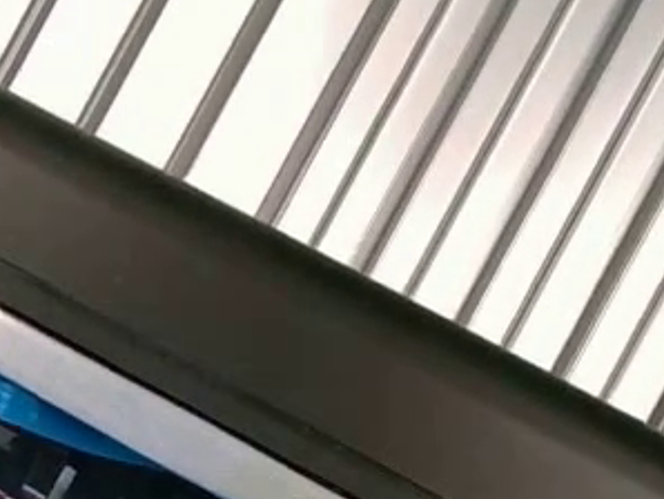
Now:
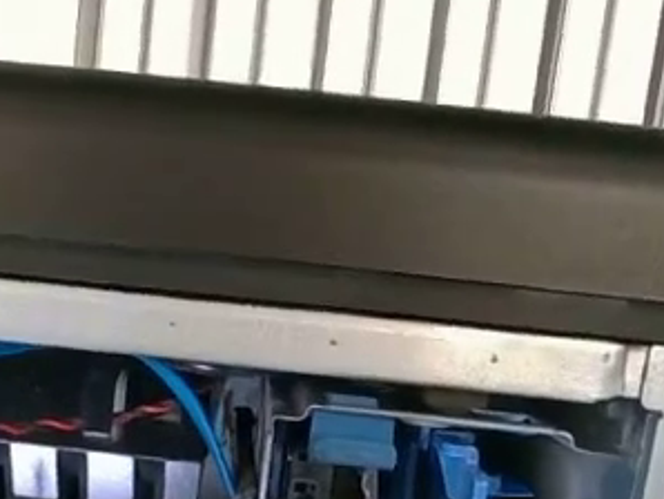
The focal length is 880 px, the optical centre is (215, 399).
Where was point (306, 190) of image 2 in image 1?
[473, 436]
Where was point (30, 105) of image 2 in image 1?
[257, 262]
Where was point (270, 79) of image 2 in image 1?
[422, 300]
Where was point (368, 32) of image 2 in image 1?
[525, 296]
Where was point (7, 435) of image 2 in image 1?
out of view
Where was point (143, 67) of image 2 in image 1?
[314, 245]
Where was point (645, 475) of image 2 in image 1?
out of view
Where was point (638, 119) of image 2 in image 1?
out of view
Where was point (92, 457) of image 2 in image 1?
out of view
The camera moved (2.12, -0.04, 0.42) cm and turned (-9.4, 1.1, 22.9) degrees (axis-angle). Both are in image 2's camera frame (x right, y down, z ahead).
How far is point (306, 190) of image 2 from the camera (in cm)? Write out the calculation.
Match in image 1: (473, 436)
Lens distortion: small
Corrected for the turn = (473, 436) rotated by (9.4, -1.1, -22.9) degrees = (424, 193)
Shift in x = 424 - 306 = 118 px
Pixels from centre = 424 - 215 = 209 px
Depth = (focal length * move right - pixels from centre * move ahead) / shift = (880 * 2.12 - 209 * 0.42) / 118 = (1865.6 - 87.78) / 118 = 1777.82 / 118 = 15.1 cm
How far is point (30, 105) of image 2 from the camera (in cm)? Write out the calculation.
Match in image 1: (257, 262)
Lens distortion: small
Corrected for the turn = (257, 262) rotated by (9.4, -1.1, -22.9) degrees = (154, 110)
Shift in x = 154 - 30 = 124 px
Pixels from centre = 154 - 215 = -61 px
Depth = (focal length * move right - pixels from centre * move ahead) / shift = (880 * 2.12 - (-61) * 0.42) / 124 = (1865.6 - (-25.62)) / 124 = 1891.22 / 124 = 15.3 cm
